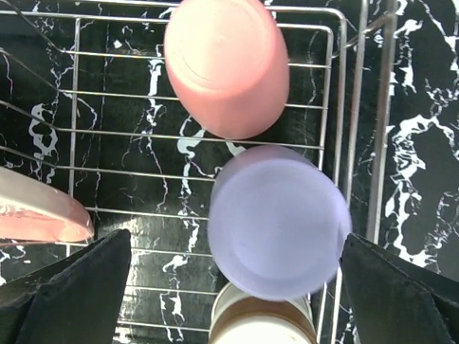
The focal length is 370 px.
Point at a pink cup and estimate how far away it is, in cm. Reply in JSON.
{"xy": [226, 52], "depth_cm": 17.0}
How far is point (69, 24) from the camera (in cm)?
30.9
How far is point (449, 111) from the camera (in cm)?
29.4
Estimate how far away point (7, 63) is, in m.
0.31
